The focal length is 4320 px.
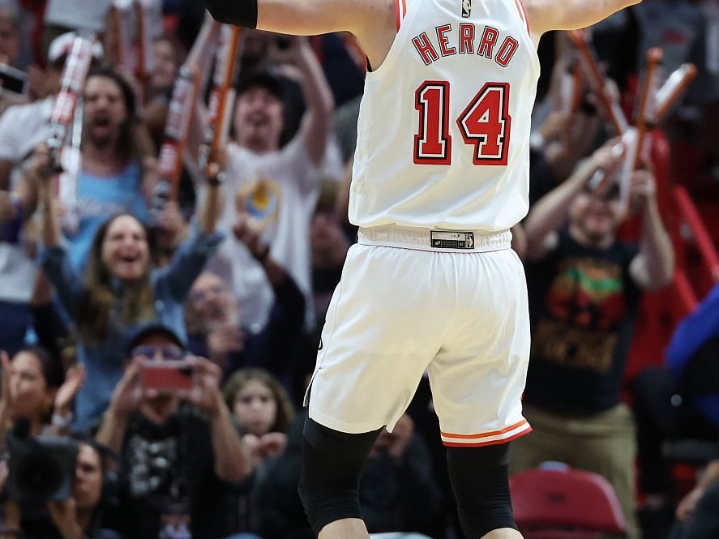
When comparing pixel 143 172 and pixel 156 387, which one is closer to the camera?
pixel 156 387

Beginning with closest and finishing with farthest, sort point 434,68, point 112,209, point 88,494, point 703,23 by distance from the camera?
point 434,68
point 88,494
point 112,209
point 703,23

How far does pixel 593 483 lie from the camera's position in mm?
20771

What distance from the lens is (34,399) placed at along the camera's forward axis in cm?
1870

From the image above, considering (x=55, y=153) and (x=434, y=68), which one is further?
(x=55, y=153)

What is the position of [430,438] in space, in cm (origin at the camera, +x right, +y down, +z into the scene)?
(35, 85, 2162)

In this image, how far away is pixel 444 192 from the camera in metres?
11.1

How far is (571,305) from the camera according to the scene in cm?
2171

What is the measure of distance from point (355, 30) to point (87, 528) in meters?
7.39

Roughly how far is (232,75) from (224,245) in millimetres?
939

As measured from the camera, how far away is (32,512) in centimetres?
1796

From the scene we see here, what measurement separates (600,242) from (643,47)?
5443 mm

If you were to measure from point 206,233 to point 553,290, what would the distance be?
194 cm

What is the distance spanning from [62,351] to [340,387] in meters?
9.87

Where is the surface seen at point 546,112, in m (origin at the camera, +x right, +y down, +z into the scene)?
(1.12, -0.94, 25.98)

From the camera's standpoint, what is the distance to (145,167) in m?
22.3

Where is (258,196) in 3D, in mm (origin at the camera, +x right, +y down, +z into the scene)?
(-542, -390, 23120)

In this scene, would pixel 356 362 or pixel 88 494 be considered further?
pixel 88 494

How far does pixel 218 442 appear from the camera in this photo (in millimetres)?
19210

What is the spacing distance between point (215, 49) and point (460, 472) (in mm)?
13153

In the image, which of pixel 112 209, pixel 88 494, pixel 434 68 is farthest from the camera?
pixel 112 209

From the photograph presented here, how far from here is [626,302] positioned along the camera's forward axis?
22.2 m

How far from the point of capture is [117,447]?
62.7 feet
